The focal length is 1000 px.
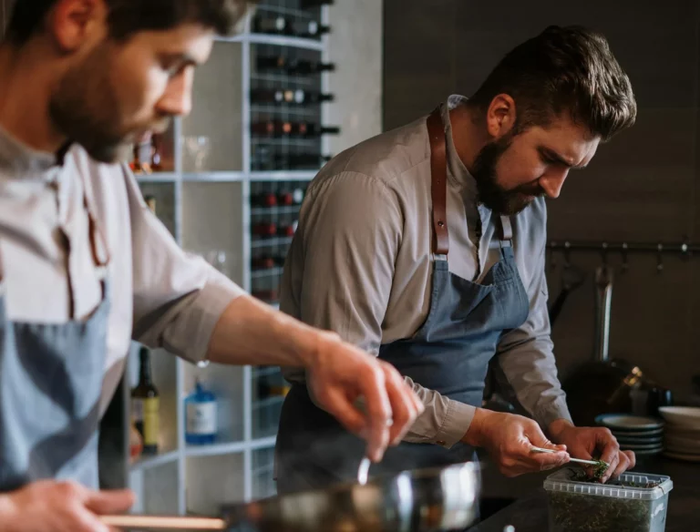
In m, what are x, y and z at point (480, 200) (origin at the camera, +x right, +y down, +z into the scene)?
(0.29, -0.14, 2.18)

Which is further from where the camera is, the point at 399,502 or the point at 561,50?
the point at 561,50

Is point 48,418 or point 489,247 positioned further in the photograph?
point 489,247

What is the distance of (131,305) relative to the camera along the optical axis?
135cm

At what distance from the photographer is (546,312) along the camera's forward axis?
8.27ft

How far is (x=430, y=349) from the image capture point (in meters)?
2.12

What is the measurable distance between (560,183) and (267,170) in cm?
197

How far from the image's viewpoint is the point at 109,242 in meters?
1.33

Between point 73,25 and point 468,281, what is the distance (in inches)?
50.0

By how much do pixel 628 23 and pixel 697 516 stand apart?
230cm

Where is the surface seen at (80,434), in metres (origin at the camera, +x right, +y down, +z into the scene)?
(-0.34, 0.21, 1.26)

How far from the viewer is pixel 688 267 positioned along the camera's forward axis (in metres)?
3.74

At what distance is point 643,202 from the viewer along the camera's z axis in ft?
12.5

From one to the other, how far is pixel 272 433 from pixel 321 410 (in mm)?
1957

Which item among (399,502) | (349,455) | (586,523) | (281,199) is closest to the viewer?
(399,502)

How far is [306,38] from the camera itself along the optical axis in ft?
13.0

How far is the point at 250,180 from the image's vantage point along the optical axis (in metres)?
3.84

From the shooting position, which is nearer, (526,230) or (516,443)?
(516,443)

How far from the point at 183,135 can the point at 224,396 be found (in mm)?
1028

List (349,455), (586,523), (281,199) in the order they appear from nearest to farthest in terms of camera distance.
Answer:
(586,523)
(349,455)
(281,199)

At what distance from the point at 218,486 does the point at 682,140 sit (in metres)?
2.22

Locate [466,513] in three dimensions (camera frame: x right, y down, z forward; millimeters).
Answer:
(144, 307, 1238)

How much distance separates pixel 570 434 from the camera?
2168 mm
